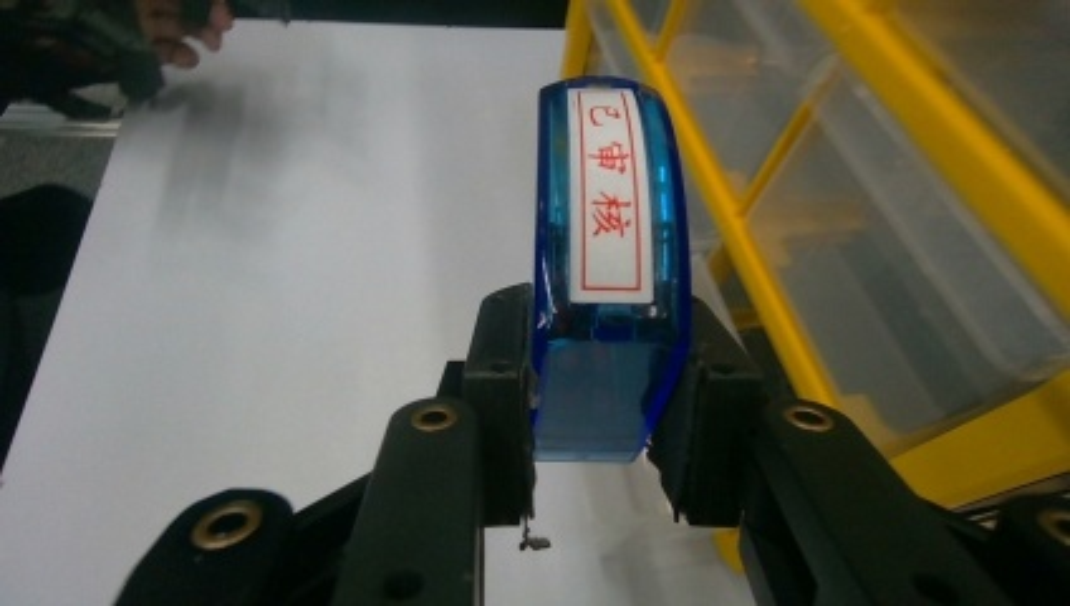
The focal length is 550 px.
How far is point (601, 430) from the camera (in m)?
0.092
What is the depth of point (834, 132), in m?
0.183
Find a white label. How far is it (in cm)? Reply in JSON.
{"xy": [611, 256], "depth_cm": 7.6}
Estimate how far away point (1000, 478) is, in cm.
14.0
